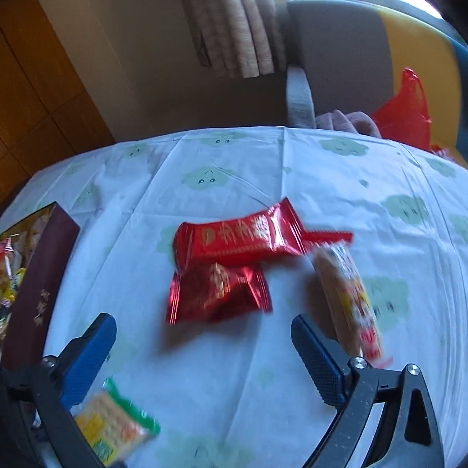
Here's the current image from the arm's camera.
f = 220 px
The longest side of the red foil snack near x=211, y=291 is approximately 7 centimetres.
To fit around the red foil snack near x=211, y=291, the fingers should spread 4 centimetres.
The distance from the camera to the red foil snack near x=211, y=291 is 15 centimetres.
